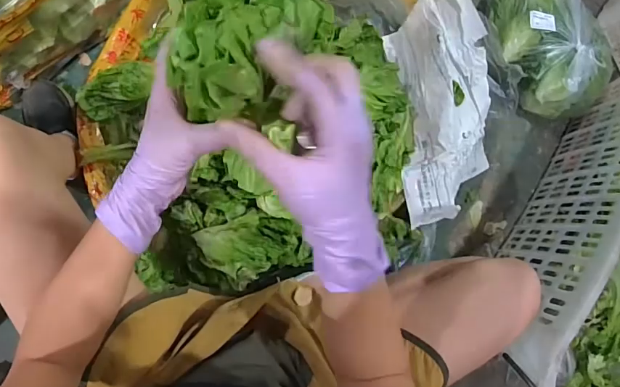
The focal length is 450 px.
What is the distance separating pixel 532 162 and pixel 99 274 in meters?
0.924

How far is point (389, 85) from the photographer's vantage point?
78.5cm

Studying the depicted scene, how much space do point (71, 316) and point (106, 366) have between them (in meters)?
0.116

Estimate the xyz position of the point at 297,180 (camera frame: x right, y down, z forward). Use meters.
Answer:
(-0.008, -0.008, 0.272)

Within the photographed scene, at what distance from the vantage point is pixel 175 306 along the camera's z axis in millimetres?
474

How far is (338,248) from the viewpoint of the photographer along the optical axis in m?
0.306

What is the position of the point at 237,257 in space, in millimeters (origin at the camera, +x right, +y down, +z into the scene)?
(-111, 102, 697)

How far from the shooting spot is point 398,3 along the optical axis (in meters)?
0.780

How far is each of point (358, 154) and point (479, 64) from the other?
0.616m

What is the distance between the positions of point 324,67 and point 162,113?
13.2 centimetres

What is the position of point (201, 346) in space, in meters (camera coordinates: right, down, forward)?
(-0.112, 0.176, 0.473)

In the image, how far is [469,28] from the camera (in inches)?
28.64

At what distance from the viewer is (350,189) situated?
285 millimetres

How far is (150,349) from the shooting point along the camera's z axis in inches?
16.77

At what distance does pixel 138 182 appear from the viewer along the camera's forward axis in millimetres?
328

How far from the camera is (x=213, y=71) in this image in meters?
0.234
